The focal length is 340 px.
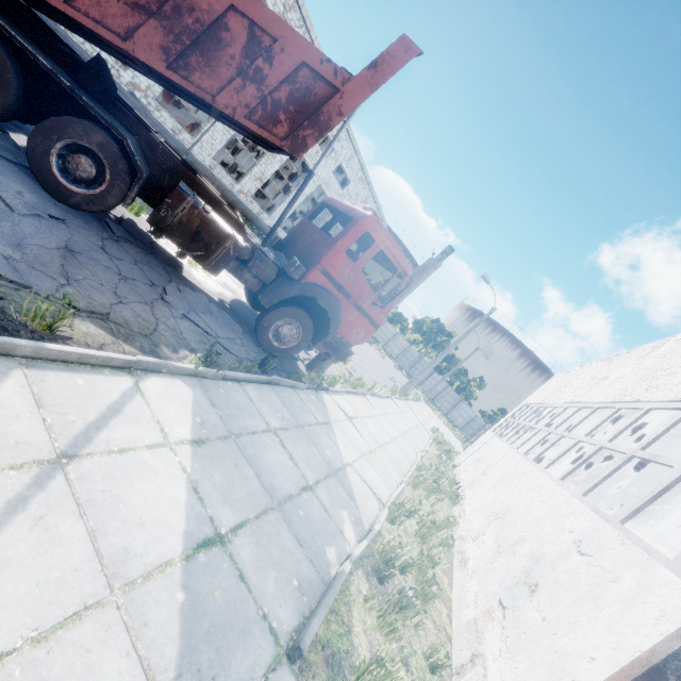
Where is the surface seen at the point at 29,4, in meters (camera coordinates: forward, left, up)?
(5.46, 5.00, 5.39)

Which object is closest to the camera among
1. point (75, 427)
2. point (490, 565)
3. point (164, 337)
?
point (75, 427)

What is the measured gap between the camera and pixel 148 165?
582cm

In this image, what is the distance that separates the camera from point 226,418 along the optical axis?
176 inches

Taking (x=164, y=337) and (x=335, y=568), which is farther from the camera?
(x=164, y=337)

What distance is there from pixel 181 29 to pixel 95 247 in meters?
3.22

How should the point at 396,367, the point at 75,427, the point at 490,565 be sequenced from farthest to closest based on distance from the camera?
1. the point at 396,367
2. the point at 490,565
3. the point at 75,427

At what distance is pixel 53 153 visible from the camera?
4.88 metres

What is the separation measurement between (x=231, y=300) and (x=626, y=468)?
866 centimetres

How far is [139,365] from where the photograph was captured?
3.79m

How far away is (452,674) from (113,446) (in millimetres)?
4827

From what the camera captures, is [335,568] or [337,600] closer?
[337,600]

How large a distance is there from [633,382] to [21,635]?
37.0 feet

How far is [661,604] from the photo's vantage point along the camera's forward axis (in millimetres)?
2984

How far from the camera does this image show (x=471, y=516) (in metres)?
8.93

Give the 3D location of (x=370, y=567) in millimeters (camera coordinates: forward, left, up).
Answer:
(4562, -406, -3044)

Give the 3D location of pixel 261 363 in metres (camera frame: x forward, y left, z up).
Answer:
(6.60, 1.54, -0.44)

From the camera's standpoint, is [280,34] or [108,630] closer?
[108,630]

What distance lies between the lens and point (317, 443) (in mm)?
6258

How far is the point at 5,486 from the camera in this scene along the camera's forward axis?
2059mm

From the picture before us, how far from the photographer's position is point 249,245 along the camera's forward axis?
6.98 metres

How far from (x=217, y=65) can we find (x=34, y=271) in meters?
3.75

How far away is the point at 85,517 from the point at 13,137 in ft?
21.5
